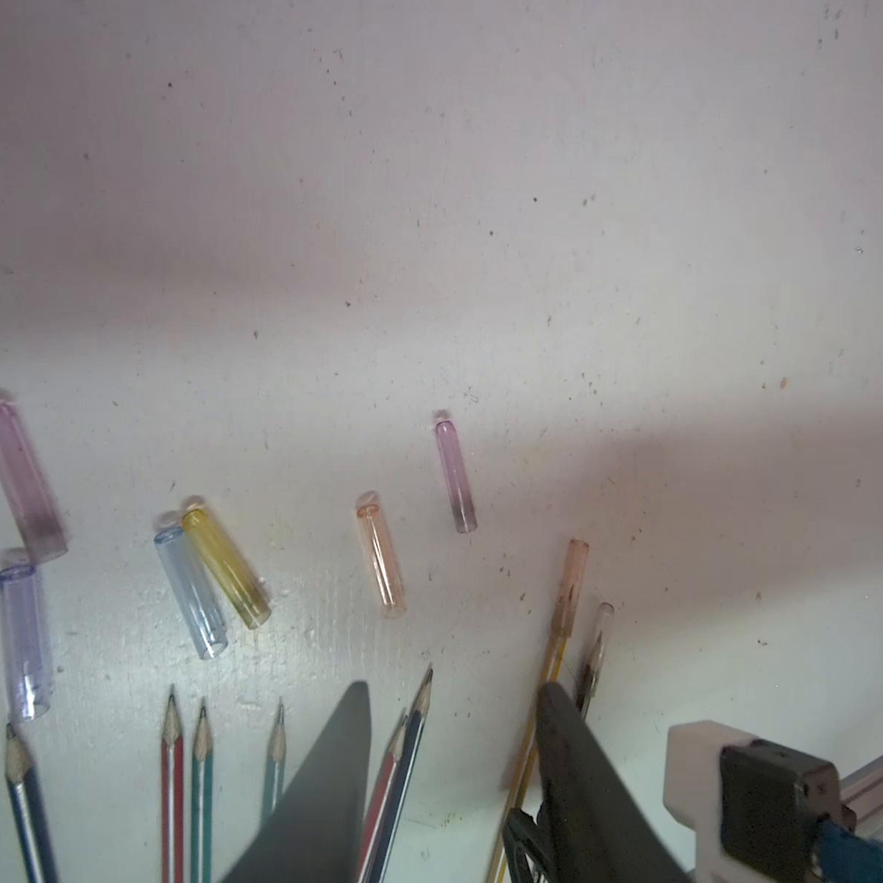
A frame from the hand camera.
gripper tip distance to the bare pencils at column 173, row 781:
160 mm
